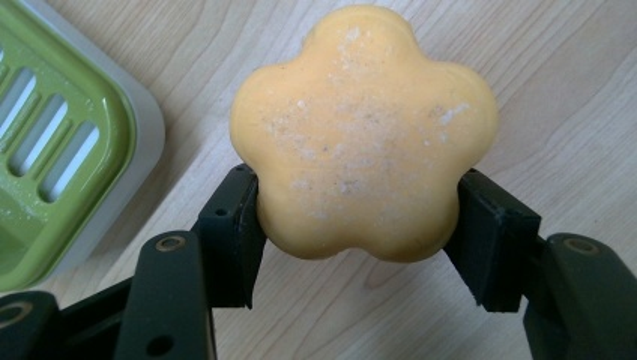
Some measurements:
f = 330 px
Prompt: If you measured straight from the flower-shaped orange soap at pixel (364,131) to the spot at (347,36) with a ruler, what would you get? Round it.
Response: 2 centimetres.

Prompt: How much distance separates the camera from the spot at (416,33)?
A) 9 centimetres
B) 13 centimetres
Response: B) 13 centimetres

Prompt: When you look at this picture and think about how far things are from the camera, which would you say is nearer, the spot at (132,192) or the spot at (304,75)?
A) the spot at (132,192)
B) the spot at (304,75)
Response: B) the spot at (304,75)

